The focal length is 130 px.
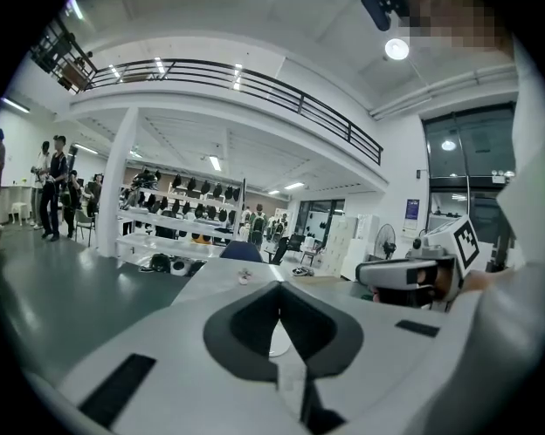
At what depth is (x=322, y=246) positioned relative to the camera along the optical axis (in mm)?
4608

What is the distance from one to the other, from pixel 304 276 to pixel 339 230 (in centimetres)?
165.0

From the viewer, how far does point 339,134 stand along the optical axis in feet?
7.83

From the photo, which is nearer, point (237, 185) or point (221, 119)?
point (221, 119)

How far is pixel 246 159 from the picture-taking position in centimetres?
364.5

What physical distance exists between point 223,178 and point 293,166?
2.26 m

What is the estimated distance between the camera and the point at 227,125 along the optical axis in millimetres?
1776

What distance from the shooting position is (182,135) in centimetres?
254.4

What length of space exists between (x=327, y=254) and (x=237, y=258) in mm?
3305

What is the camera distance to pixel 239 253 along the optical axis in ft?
4.18

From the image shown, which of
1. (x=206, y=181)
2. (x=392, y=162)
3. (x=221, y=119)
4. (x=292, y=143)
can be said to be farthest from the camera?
(x=392, y=162)

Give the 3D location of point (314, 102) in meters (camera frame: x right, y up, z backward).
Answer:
(0.858, 2.410, -2.155)

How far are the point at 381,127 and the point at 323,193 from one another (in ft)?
10.15

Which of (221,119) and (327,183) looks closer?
(221,119)

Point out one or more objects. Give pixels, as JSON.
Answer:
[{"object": "white bowl", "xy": [277, 344]}]

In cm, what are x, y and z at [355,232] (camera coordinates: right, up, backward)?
(214.7, -38.6, -307.8)

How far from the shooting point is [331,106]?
2.32m

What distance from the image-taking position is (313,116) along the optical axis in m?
2.20
